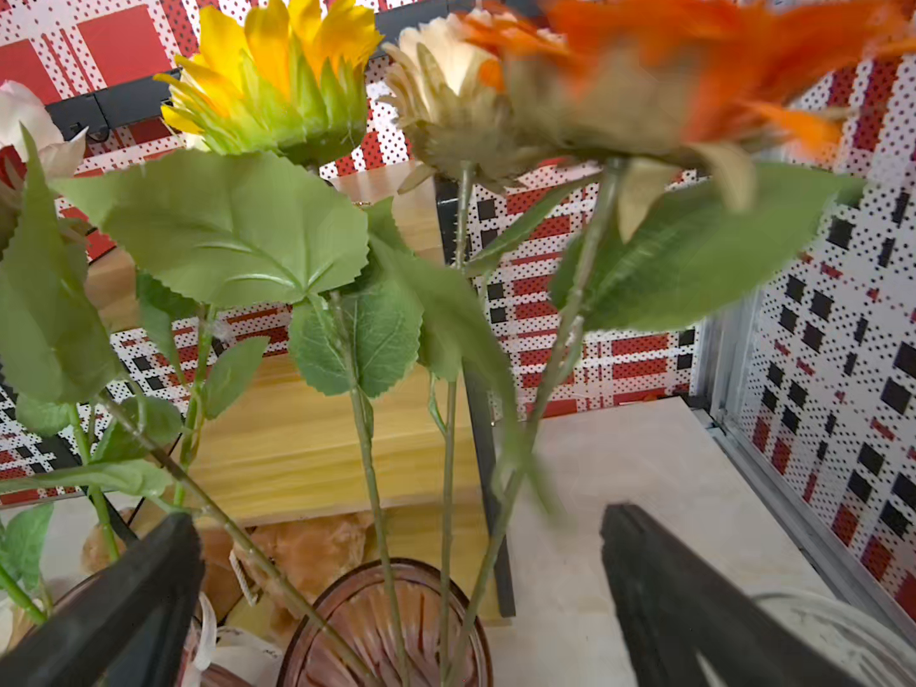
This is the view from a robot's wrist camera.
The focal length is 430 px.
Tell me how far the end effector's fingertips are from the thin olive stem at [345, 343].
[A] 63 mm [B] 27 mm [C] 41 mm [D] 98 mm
[D] 98 mm
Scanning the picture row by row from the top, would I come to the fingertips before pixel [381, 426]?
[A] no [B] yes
[A] no
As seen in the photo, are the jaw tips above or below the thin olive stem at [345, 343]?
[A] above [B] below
[B] below
